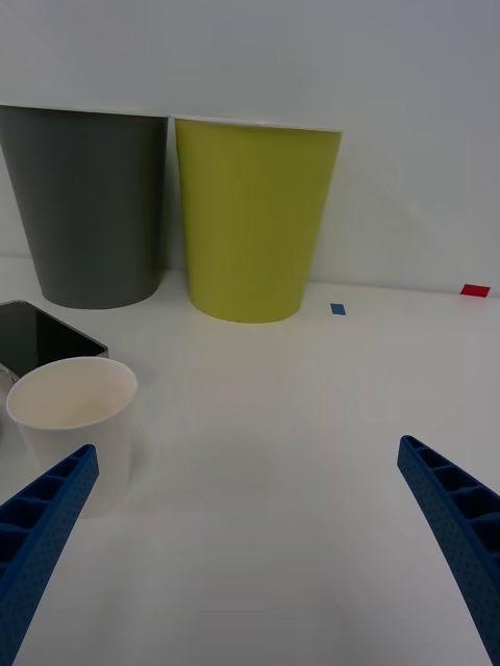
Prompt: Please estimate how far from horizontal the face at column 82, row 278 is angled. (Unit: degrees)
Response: approx. 85 degrees

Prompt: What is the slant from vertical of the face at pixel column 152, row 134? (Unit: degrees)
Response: approx. 11 degrees

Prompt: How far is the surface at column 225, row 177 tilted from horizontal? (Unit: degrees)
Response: approx. 83 degrees

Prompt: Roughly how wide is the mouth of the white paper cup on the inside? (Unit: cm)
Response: approx. 6.7 cm

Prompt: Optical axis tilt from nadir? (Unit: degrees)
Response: approx. 62 degrees

